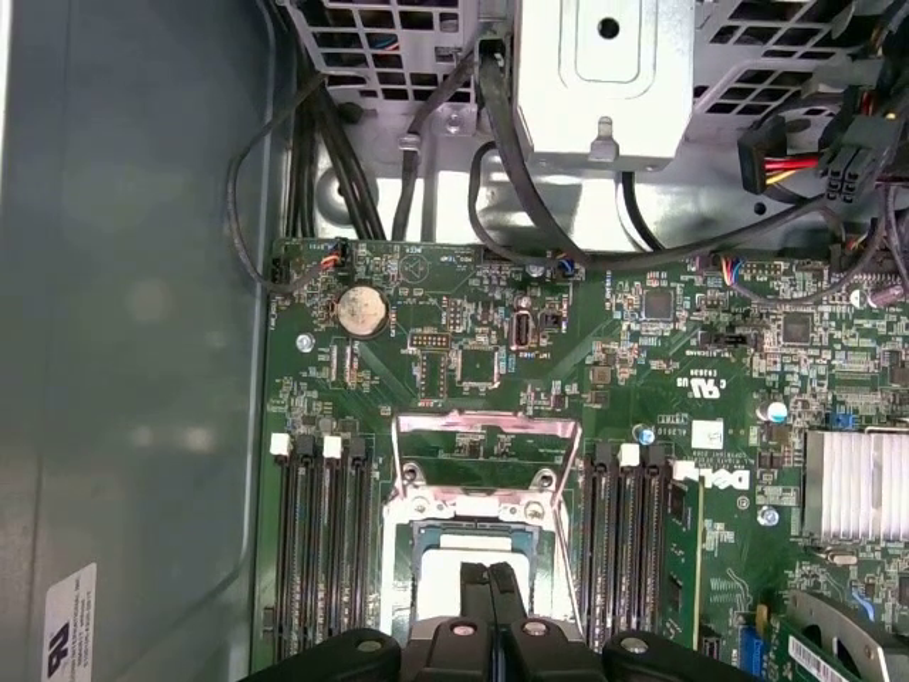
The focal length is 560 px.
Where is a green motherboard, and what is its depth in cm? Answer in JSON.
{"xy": [578, 426], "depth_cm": 22.9}
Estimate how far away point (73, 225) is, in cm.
12.0
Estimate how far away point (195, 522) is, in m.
0.183
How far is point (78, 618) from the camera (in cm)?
12.7
